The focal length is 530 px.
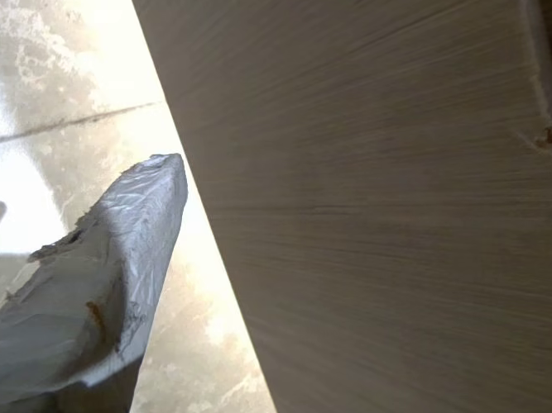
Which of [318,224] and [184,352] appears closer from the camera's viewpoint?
[318,224]

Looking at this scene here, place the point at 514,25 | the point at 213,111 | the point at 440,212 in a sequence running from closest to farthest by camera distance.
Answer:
the point at 514,25
the point at 440,212
the point at 213,111

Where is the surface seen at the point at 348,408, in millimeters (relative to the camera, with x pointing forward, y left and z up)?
(249, -35, -96)

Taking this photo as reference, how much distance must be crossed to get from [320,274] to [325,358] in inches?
1.89

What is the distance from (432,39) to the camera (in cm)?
13.6

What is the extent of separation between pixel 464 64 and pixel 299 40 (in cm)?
7.2

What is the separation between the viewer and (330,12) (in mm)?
167

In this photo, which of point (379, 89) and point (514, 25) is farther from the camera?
point (379, 89)

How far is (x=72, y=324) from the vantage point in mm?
79

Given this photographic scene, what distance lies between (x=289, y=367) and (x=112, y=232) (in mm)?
219

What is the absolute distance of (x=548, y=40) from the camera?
0.11 metres

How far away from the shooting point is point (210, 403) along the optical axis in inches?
21.63

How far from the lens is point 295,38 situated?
0.19 m

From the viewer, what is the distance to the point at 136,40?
534 millimetres

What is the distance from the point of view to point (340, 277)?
0.703 feet

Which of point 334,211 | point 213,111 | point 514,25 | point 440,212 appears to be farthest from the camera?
point 213,111

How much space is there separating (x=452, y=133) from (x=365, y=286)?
8.0 centimetres

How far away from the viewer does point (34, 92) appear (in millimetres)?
494

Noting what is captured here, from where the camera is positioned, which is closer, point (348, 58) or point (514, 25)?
point (514, 25)

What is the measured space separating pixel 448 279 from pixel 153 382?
1.410 ft

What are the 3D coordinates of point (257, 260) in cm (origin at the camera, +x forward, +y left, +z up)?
(28.3, 0.8, -2.8)

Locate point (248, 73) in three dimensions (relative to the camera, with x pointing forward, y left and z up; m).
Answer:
(0.224, 0.011, 0.056)

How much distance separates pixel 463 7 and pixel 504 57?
0.02m
